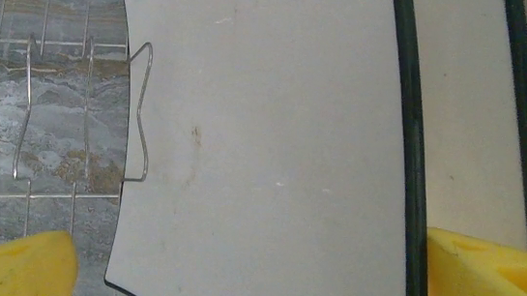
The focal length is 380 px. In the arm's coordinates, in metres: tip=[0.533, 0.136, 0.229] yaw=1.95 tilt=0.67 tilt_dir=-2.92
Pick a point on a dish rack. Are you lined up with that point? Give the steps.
Dish rack: at (27, 55)
Going straight down, the gripper lands at: (217, 221)
Error right in the image ≈ -0.140 m
Error up in the image ≈ 0.119 m
Image right, in the arm's axes = (cos(yaw), sin(yaw)) = (cos(1.95), sin(1.95)) = (-0.370, 0.929)
Image up, in the arm's axes = (-sin(yaw), cos(yaw)) = (-0.929, -0.370)
Move = error right × image right + error up × image up = -0.140 × (-0.370, 0.929) + 0.119 × (-0.929, -0.370) = (-0.059, -0.174) m
Target = tip + move = (0.533, 0.136) + (-0.059, -0.174) = (0.474, -0.038) m
Length of the move = √((-0.059)² + (-0.174)²) = 0.184 m
Lined up (within 0.02 m)? 0.184 ≥ 0.02, so no
